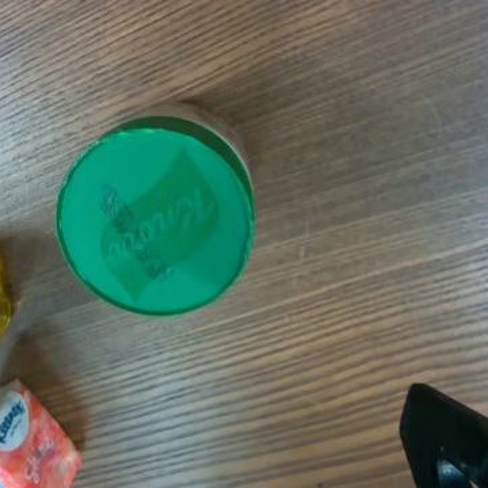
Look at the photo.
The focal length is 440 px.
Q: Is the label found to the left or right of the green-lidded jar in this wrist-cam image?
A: left
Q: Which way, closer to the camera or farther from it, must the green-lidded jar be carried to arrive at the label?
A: farther
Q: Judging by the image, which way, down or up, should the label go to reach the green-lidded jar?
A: up
